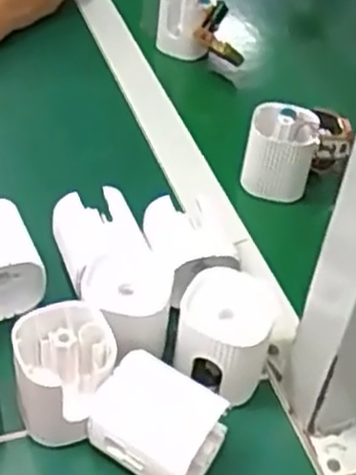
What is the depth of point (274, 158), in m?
0.598
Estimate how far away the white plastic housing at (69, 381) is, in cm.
43.8
